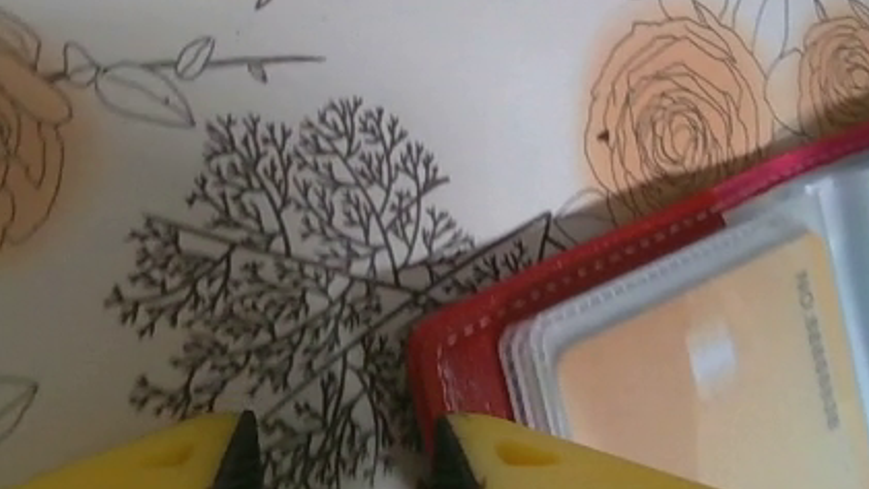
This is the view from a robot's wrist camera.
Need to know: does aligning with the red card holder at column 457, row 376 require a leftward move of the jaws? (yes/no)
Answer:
No
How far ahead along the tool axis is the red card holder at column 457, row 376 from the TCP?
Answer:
About 9 mm.
